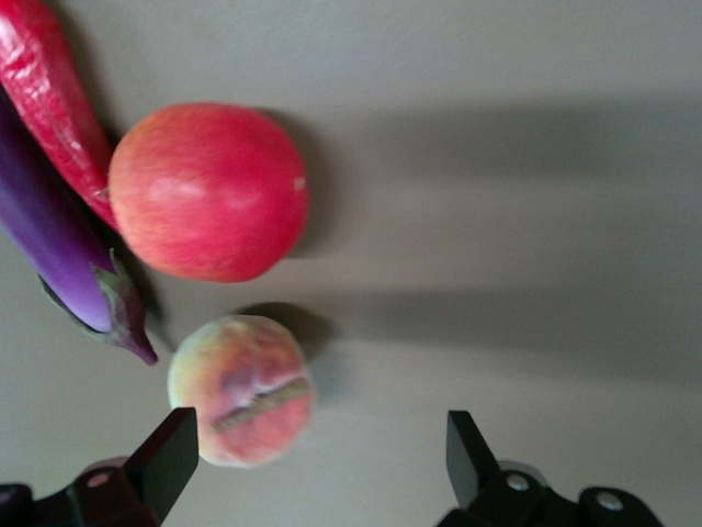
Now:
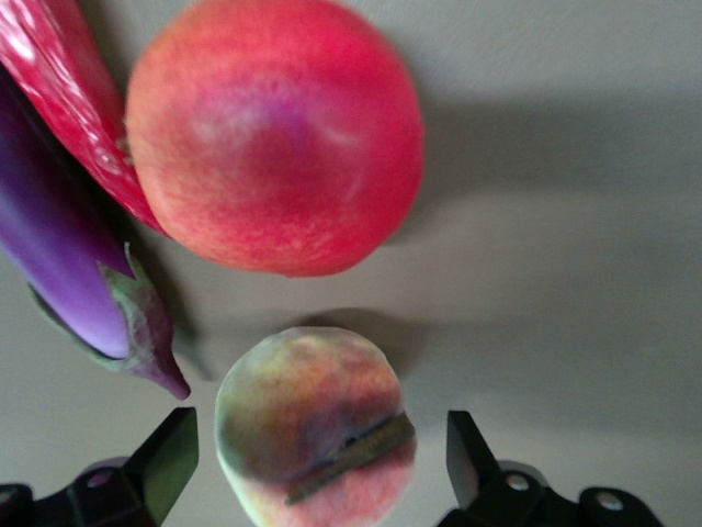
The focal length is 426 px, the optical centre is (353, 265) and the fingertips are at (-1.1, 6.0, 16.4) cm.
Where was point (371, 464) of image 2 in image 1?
[274, 411]
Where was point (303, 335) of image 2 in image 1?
[234, 320]
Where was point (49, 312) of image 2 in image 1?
[53, 296]
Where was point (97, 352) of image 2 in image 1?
[87, 327]
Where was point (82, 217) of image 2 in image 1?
[79, 230]
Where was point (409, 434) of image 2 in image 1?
[305, 391]
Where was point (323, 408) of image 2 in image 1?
[240, 371]
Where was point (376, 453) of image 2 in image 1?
[278, 404]
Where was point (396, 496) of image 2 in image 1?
[293, 436]
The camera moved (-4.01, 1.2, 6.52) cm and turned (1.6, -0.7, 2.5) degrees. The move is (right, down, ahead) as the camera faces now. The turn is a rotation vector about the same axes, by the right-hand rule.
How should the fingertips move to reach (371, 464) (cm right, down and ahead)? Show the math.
Match in image 1: (274, 411)
Lens distortion: small
With the camera's turn undone = (274, 411) rotated by (-1.6, 0.7, -2.5) degrees = (285, 427)
Parallax in x = 285 − 371 = -86 px
Pixels from centre = 285 − 353 = -68 px
Depth = (focal length × move right − pixels from centre × move ahead) ÷ parallax = (426 × (-4.01) − (-68) × 6.52) ÷ (-86) = (-1708.26 − (-443.36)) ÷ (-86) = -1264.9 ÷ (-86) = 14.7 cm
Right of the camera = (x − centre x) × depth ÷ focal length = (371 − 353) × 14.7 ÷ 426 = 0.6 cm
Down from the camera = (y − centre y) × depth ÷ focal length = (464 − 265) × 14.7 ÷ 426 = 6.9 cm
From the fingertips = (right, down, depth) − fingertips = (0.6, 6.9, 14.7) − (-1.1, 6.0, 16.4) = (1.7, 0.9, -1.7) cm
Would closing now pinch that exact spot? yes
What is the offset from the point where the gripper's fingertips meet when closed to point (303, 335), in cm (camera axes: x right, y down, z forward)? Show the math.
Match in image 1: (234, 320)
Lens distortion: small
With the camera's turn undone = (234, 320) rotated by (-1.6, 0.7, -2.5) degrees = (242, 337)
Parallax in x = 242 − 303 = -61 px
Pixels from centre = 242 − 353 = -111 px
Depth = (focal length × move right − pixels from centre × move ahead) ÷ parallax = (426 × (-4.01) − (-111) × 6.52) ÷ (-61) = (-1708.26 − (-723.72)) ÷ (-61) = -984.54 ÷ (-61) = 16.1 cm
Right of the camera = (x − centre x) × depth ÷ focal length = (303 − 353) × 16.1 ÷ 426 = -1.9 cm
Down from the camera = (y − centre y) × depth ÷ focal length = (335 − 265) × 16.1 ÷ 426 = 2.6 cm
From the fingertips = (right, down, depth) − fingertips = (-1.9, 2.6, 16.1) − (-1.1, 6.0, 16.4) = (-0.8, -3.4, -0.3) cm
Would closing now pinch that exact spot? no
